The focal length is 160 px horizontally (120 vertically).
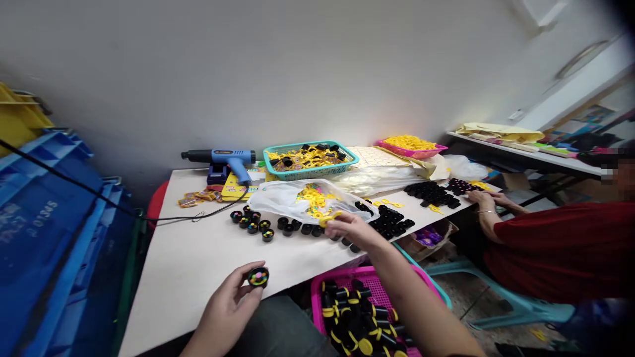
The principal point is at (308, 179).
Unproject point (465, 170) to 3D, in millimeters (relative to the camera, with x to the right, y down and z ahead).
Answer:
(989, -77, 979)

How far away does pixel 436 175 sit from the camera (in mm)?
895

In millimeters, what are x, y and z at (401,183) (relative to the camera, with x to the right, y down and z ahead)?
(450, 21, 751)

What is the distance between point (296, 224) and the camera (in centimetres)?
46.3

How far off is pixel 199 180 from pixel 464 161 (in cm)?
143.0

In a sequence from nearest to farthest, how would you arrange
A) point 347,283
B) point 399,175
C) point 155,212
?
point 155,212
point 347,283
point 399,175

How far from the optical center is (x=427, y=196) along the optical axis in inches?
28.89

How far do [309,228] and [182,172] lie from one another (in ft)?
1.898

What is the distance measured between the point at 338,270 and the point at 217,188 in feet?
1.742

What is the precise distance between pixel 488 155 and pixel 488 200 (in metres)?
1.299

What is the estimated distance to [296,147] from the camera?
0.747 metres

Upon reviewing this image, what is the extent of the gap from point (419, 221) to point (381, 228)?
21.6 centimetres

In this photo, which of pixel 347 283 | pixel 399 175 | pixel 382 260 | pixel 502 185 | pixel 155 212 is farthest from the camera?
pixel 502 185

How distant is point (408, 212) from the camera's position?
2.066 ft

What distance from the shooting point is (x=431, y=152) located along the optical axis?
36.31 inches

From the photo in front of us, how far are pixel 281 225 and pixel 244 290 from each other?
0.717 feet

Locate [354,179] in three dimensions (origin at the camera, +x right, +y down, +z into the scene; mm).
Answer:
(189, -5, 631)

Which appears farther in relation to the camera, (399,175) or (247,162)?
(399,175)

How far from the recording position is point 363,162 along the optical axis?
2.337 feet

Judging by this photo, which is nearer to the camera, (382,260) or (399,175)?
(382,260)

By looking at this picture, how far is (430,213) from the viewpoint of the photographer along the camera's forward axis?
0.656m

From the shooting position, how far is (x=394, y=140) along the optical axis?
3.060 ft
